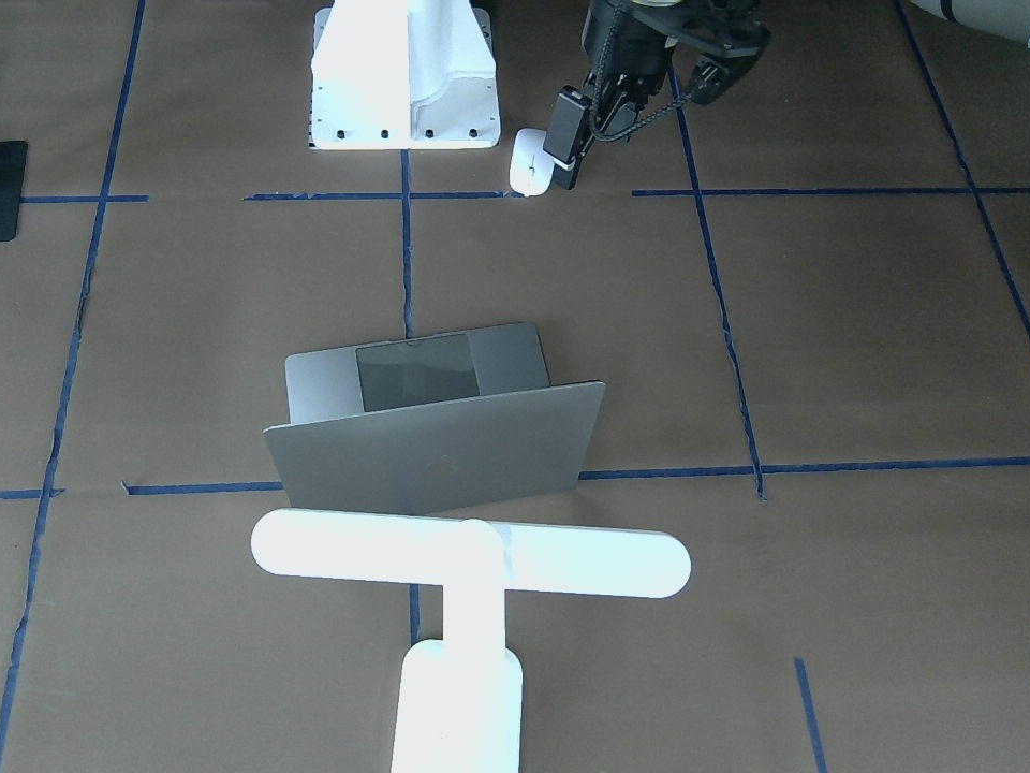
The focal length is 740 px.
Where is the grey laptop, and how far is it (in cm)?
(459, 421), 66.5 cm
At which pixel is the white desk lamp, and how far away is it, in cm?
(459, 700), 42.2 cm
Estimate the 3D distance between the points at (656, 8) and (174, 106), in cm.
75.0
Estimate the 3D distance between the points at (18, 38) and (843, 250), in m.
1.208
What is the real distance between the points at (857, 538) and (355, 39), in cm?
88.2
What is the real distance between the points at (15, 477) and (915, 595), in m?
0.996
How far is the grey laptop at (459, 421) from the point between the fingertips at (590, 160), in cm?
27.5
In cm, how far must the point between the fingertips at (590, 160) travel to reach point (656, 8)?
17.1
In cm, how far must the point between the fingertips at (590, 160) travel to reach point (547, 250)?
27.8
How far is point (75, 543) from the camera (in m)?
0.790
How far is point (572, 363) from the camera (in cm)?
90.6
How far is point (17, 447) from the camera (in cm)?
83.8
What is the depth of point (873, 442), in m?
0.880
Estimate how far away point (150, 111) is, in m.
1.031
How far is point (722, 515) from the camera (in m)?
0.837
